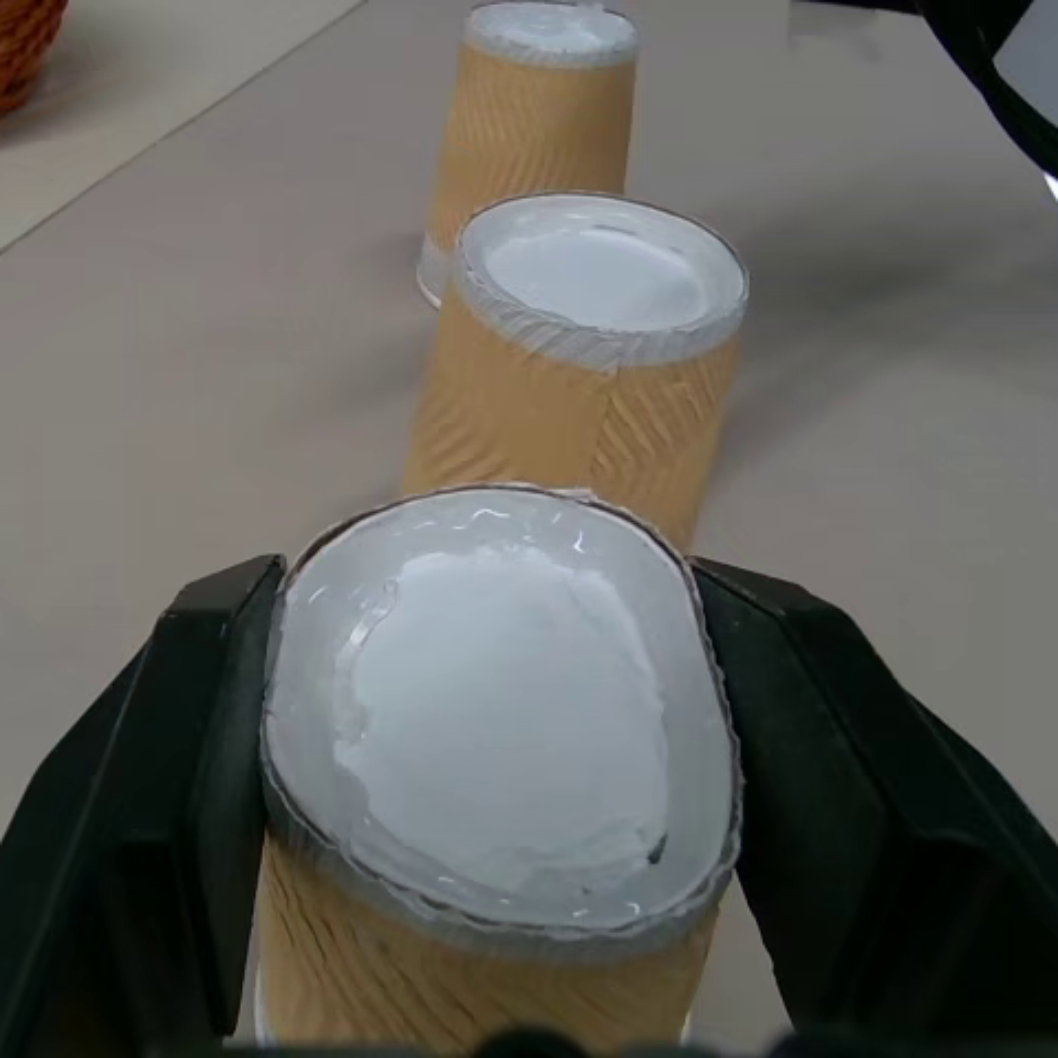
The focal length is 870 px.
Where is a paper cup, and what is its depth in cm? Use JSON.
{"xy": [499, 750], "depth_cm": 7.6}
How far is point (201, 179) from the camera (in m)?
0.34
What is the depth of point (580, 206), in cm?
16.5
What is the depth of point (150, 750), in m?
0.07
